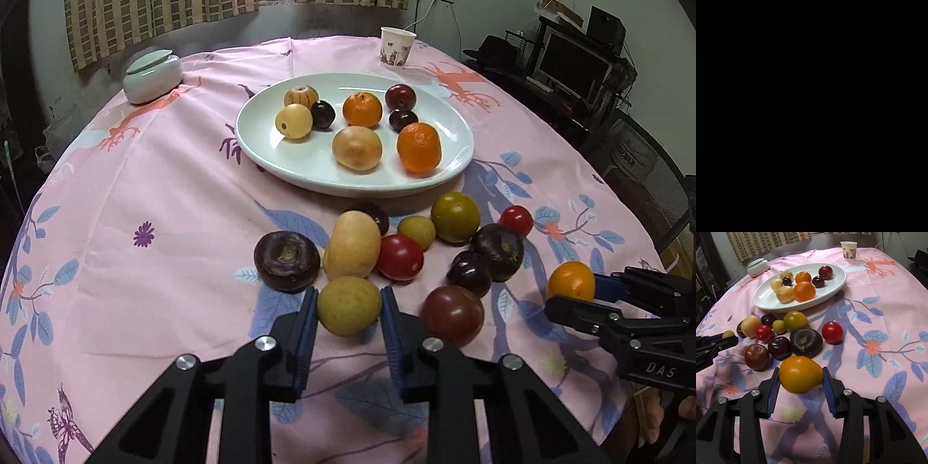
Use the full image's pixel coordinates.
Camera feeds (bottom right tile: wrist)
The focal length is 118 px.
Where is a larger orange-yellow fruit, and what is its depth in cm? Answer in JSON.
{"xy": [800, 378], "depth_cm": 9.3}
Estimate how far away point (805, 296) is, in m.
0.221
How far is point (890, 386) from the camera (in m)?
0.103
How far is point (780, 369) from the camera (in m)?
0.107
